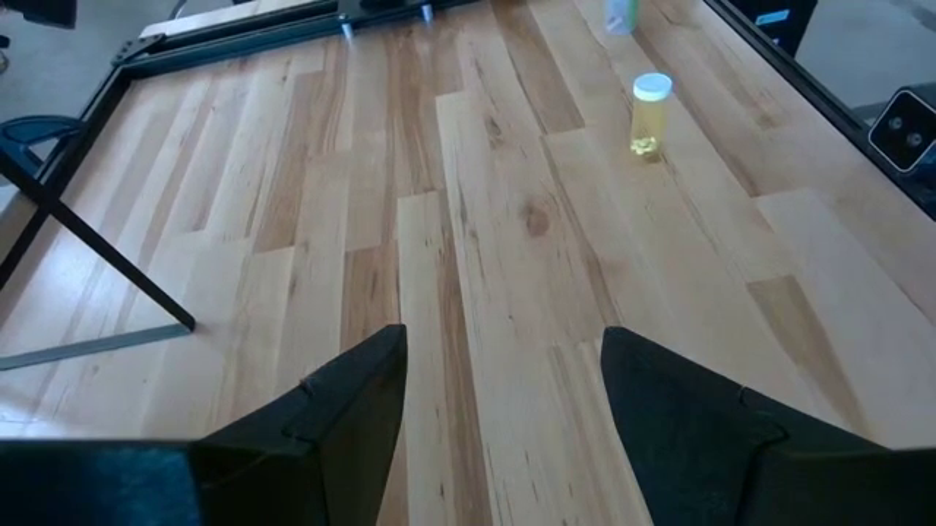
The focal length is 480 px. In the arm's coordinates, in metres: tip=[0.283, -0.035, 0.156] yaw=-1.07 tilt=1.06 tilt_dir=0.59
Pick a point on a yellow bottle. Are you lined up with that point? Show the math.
Yellow bottle: pixel (651, 85)
Where the gripper would land, going straight down: (550, 520)
Gap right in the picture ≈ 0.108 m
Gap up in the picture ≈ 0.272 m
Picture right, in the arm's axes = (cos(yaw), sin(yaw)) = (cos(-1.07), sin(-1.07)) = (0.480, -0.877)
Picture up, in the arm's axes = (-sin(yaw), cos(yaw)) = (0.877, 0.480)
Move = gap right × picture right + gap up × picture up = 0.108 × (0.480, -0.877) + 0.272 × (0.877, 0.480) = (0.290, 0.036) m
Target = tip + move = (0.283, -0.035) + (0.290, 0.036) = (0.573, 0.001) m
Length of the move = √(0.290² + 0.036²) = 0.292 m
Lined up (within 0.02 m)? 0.292 ≥ 0.02, so no
